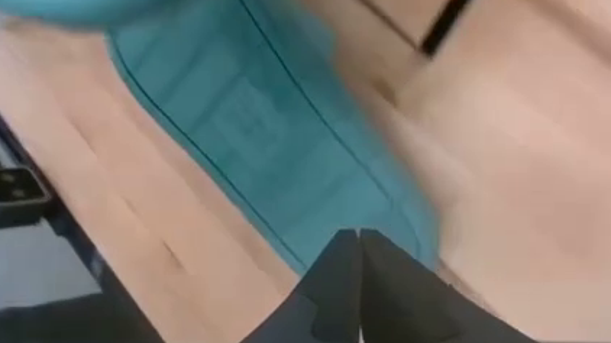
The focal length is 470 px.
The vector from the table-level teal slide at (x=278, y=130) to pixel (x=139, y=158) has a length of 5 inches.
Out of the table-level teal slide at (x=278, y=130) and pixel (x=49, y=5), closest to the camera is pixel (x=49, y=5).
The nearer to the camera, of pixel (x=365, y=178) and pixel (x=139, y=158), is pixel (x=365, y=178).
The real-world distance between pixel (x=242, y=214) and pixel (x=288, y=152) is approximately 3 inches.
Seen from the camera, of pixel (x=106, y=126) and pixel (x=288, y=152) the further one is pixel (x=106, y=126).
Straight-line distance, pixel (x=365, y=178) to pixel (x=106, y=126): 9 inches.
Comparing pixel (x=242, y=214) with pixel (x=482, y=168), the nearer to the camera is pixel (x=482, y=168).
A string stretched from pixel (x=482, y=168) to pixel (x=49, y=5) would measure 8 inches.
